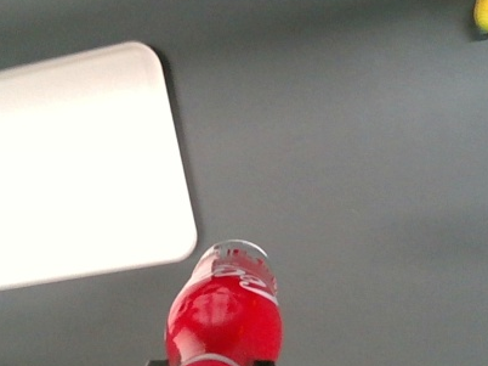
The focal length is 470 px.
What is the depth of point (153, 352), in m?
0.622
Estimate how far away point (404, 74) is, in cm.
52.9
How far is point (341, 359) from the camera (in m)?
0.601
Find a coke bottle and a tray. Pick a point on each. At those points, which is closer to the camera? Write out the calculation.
Coke bottle: at (222, 328), depth ≈ 15.8 cm
Tray: at (34, 164), depth ≈ 58.4 cm
Comparison: 15.8 < 58.4
Closer: coke bottle
